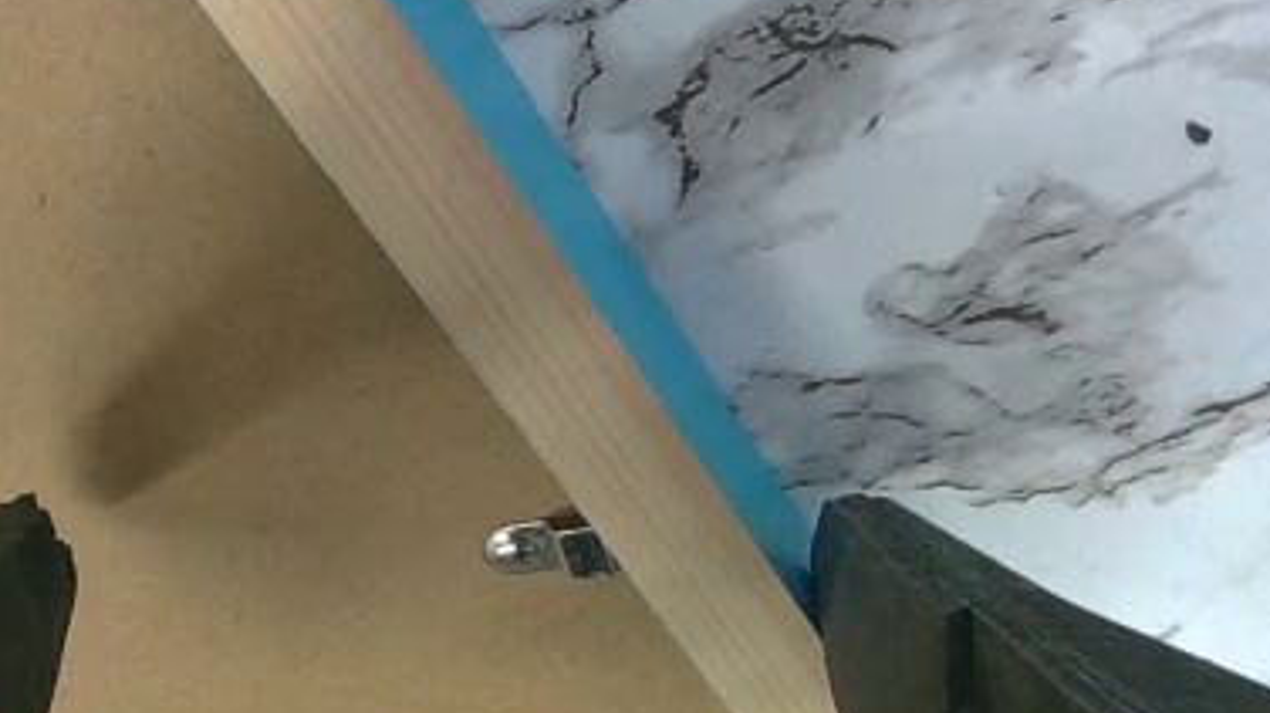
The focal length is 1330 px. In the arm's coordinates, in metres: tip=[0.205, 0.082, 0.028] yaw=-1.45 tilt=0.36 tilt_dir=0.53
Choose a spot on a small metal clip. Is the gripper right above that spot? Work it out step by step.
Small metal clip: pixel (562, 542)
Spot straight below the gripper: (455, 474)
Error right in the image: about 0.013 m
Error up in the image: about -0.009 m
Image right, in the arm's axes = (cos(yaw), sin(yaw)) = (cos(-1.45), sin(-1.45)) = (0.121, -0.993)
Image up, in the arm's axes = (-sin(yaw), cos(yaw)) = (0.993, 0.121)
Move = error right * image right + error up * image up = 0.013 * (0.121, -0.993) + (-0.009) * (0.993, 0.121) = (-0.007, -0.014) m
Target = tip + move = (0.205, 0.082) + (-0.007, -0.014) = (0.198, 0.068) m
Distance to move = sqrt((-0.007)^2 + (-0.014)^2) = 0.016 m
Lined up (within 0.02 m)? 0.016 < 0.02, so yes
